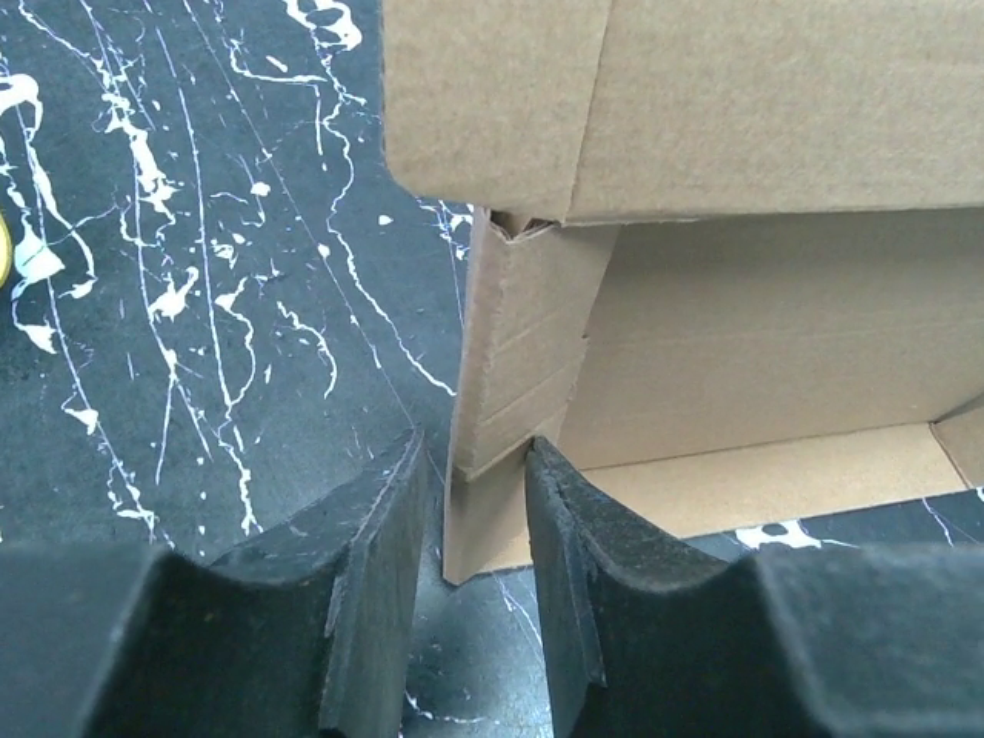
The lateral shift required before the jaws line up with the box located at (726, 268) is 2 in to the right.
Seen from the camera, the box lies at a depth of 5 in.
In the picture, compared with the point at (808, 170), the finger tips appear lower.
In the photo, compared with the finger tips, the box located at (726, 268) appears higher.
